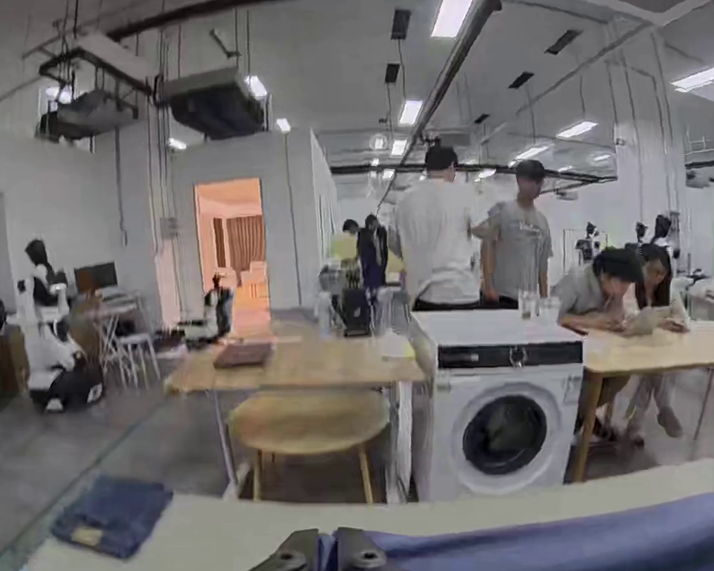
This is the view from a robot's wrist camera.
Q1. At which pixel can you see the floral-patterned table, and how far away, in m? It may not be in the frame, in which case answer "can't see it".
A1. can't see it

